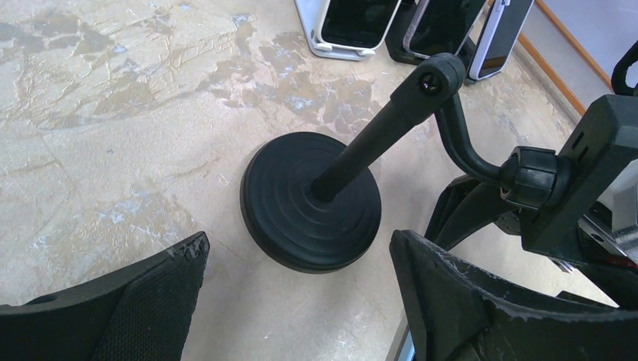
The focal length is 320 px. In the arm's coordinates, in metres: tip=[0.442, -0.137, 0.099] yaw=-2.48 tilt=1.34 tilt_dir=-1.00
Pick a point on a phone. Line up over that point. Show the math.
Phone: at (353, 20)
Going straight down, the gripper lands at: (265, 276)
Offset right in the picture ≈ 0.050 m
Offset up in the picture ≈ 0.227 m
Picture right, in the arm's axes = (cos(yaw), sin(yaw)) = (cos(-2.48), sin(-2.48)) = (-0.789, -0.614)
Picture up, in the arm's axes = (-sin(yaw), cos(yaw)) = (0.614, -0.789)
Move = offset right × picture right + offset up × picture up = 0.050 × (-0.789, -0.614) + 0.227 × (0.614, -0.789) = (0.100, -0.210) m
New position = tip + move = (0.442, -0.137) + (0.100, -0.210) = (0.542, -0.347) m
Length of the move = √(0.100² + (-0.210)²) = 0.233 m
Lined up already (within 0.02 m)? 0.233 ≥ 0.02, so no
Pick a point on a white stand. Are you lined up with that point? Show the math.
White stand: at (324, 50)
Going straight down, the gripper lands at: (265, 276)
Offset right in the picture ≈ 0.036 m
Offset up in the picture ≈ 0.218 m
Picture right, in the arm's axes = (cos(yaw), sin(yaw)) = (cos(-2.48), sin(-2.48)) = (-0.789, -0.614)
Picture up, in the arm's axes = (-sin(yaw), cos(yaw)) = (0.614, -0.789)
Move = offset right × picture right + offset up × picture up = 0.036 × (-0.789, -0.614) + 0.218 × (0.614, -0.789) = (0.105, -0.194) m
New position = tip + move = (0.442, -0.137) + (0.105, -0.194) = (0.547, -0.331) m
Length of the move = √(0.105² + (-0.194)²) = 0.221 m
Lined up (within 0.02 m)? 0.221 ≥ 0.02, so no
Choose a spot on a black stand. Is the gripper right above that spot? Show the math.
Black stand: at (311, 199)
Going straight down, the gripper lands at: (265, 276)
Offset right in the picture ≈ 0.024 m
Offset up in the picture ≈ 0.052 m
Picture right, in the arm's axes = (cos(yaw), sin(yaw)) = (cos(-2.48), sin(-2.48)) = (-0.789, -0.614)
Picture up, in the arm's axes = (-sin(yaw), cos(yaw)) = (0.614, -0.789)
Move = offset right × picture right + offset up × picture up = 0.024 × (-0.789, -0.614) + 0.052 × (0.614, -0.789) = (0.013, -0.056) m
New position = tip + move = (0.442, -0.137) + (0.013, -0.056) = (0.455, -0.193) m
Length of the move = √(0.013² + (-0.056)²) = 0.057 m
Lined up (within 0.02 m)? 0.057 ≥ 0.02, so no
